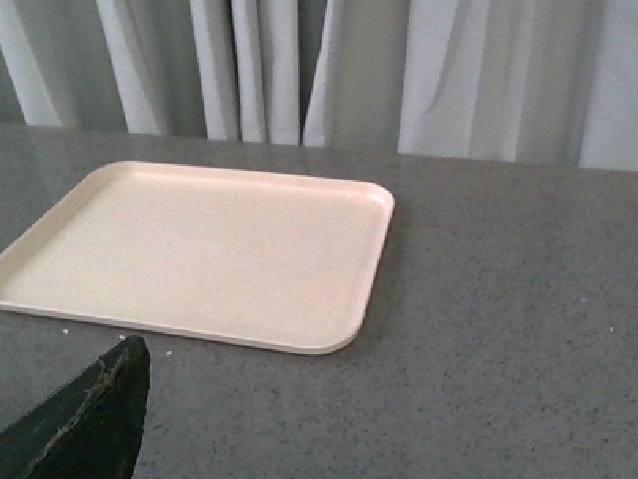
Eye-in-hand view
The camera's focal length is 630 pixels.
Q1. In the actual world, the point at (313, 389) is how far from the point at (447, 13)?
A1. about 366mm

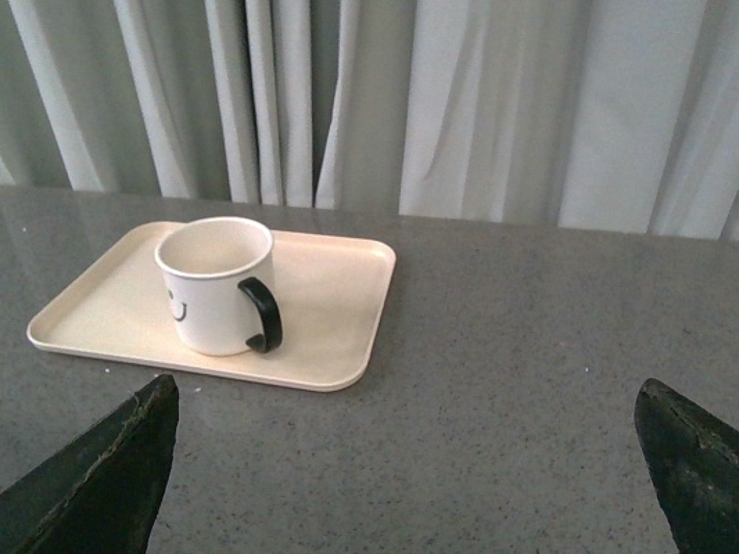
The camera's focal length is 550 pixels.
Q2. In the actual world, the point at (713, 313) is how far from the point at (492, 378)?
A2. about 246mm

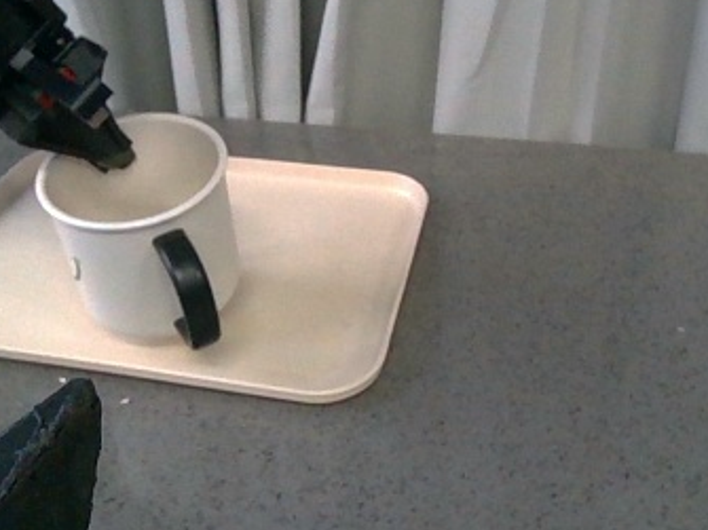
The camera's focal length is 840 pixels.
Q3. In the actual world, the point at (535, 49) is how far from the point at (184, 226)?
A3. about 323mm

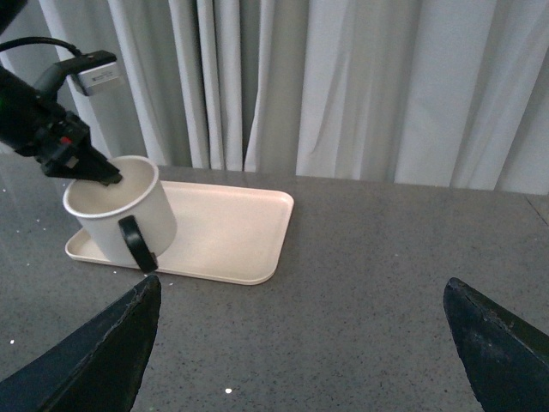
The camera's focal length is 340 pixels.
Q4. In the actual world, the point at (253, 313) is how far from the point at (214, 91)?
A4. about 403mm

